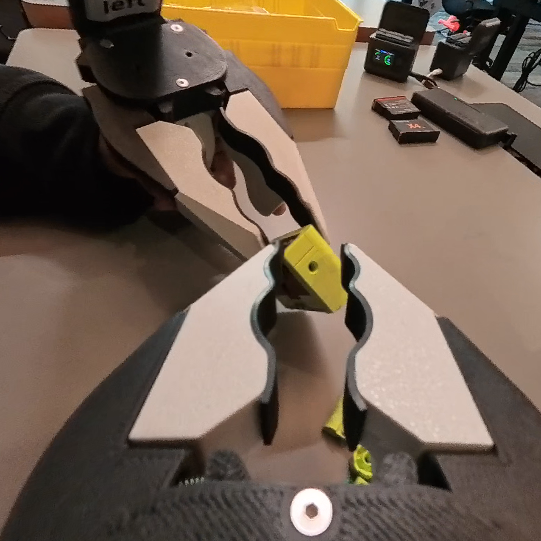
farther from lens, the spot at (15, 148) or the spot at (321, 202): the spot at (321, 202)
estimated depth of the spot at (141, 384): 3.0 inches
the spot at (513, 283)-to-spot at (331, 114) depth gap: 7.3 inches
the spot at (135, 322) camera depth: 9.1 inches
